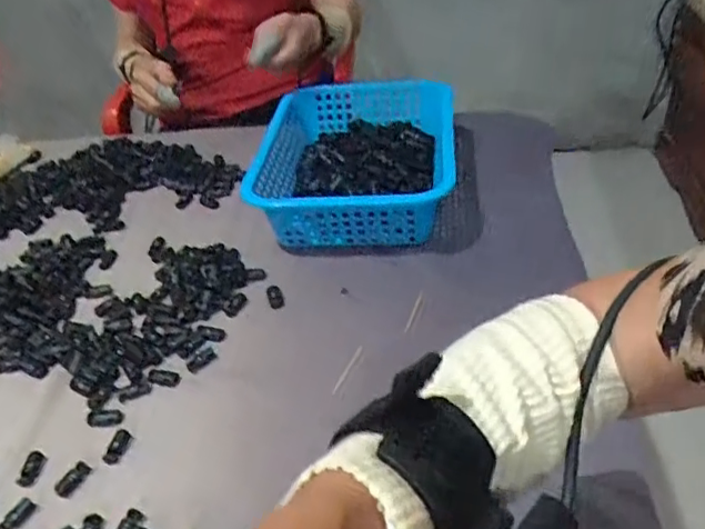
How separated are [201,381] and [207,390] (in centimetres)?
1.1

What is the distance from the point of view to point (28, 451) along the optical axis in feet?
1.684

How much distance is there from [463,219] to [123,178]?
0.466 m

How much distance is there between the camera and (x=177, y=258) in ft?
2.273

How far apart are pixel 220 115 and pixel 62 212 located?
1.547 ft

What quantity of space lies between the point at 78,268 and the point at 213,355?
227mm

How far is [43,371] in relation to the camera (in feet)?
1.933

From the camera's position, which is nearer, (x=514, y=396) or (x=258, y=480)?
(x=514, y=396)

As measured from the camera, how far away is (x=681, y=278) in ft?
0.804

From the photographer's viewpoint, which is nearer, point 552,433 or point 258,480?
point 552,433

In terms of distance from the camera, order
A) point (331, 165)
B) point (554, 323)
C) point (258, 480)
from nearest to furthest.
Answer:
point (554, 323), point (258, 480), point (331, 165)

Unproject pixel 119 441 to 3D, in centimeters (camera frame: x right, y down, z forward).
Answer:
(-18.5, 14.1, 50.7)

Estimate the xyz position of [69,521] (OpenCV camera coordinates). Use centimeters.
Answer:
(-20.5, 18.6, 46.2)

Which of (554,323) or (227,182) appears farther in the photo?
(227,182)

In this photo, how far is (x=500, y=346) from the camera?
0.265 meters

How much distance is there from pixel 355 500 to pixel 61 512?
369mm

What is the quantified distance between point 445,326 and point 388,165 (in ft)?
0.630

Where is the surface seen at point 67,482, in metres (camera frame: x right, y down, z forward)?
(-0.218, 0.167, 0.487)

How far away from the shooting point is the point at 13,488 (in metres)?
0.487

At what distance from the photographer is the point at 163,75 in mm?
960

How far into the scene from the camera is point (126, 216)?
77.9 centimetres

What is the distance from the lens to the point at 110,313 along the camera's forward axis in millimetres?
632

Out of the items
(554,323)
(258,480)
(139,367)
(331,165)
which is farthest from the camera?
(331,165)
